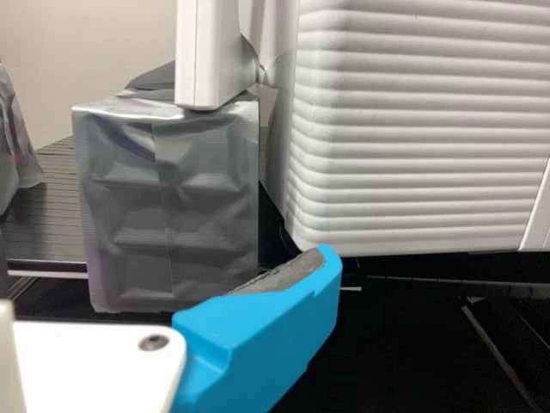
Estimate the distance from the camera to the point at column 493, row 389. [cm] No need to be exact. roughly 52 cm
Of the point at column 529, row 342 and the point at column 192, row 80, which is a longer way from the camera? the point at column 529, row 342
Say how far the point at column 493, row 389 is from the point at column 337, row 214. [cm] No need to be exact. roughly 48 cm
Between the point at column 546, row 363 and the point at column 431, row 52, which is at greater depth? the point at column 546, row 363
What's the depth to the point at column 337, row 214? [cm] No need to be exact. roughly 19 cm
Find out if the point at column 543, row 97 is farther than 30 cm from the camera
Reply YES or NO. NO
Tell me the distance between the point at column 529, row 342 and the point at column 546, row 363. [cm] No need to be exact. roughly 3 cm
